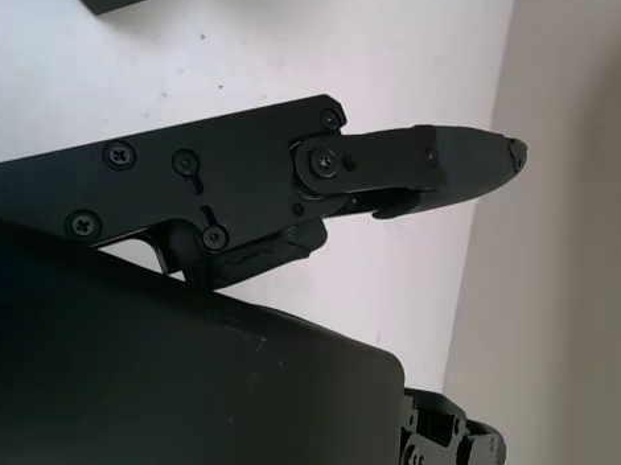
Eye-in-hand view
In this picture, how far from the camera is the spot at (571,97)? 87.7 cm
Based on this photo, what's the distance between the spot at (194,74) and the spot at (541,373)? 65.1 cm
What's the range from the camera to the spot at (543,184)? 84.0 cm
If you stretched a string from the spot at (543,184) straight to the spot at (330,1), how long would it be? 57.8 cm
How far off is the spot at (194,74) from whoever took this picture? 30.0 cm
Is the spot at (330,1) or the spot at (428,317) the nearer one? the spot at (330,1)
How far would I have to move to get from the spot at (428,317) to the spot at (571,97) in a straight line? 52.3 cm
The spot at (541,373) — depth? 72.3 cm
